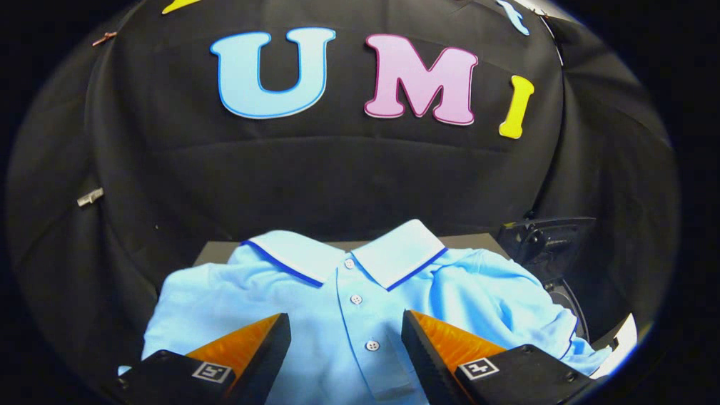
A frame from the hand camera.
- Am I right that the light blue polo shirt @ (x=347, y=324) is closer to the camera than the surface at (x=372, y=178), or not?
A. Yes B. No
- A
